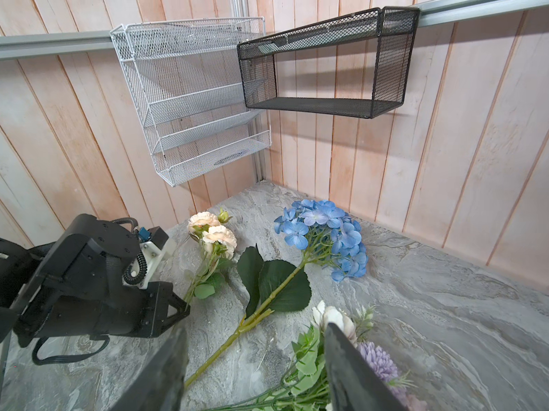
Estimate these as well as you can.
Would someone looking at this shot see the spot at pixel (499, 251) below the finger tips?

No.

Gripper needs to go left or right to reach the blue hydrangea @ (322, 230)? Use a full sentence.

In the photo, the blue hydrangea @ (322, 230) is found to the right of the gripper.

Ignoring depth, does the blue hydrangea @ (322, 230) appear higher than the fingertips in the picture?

Yes.

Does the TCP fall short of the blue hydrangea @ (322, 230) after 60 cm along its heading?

no

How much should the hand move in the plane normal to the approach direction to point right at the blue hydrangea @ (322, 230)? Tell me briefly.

Go 11.6 cm to the right and 11.9 cm down.

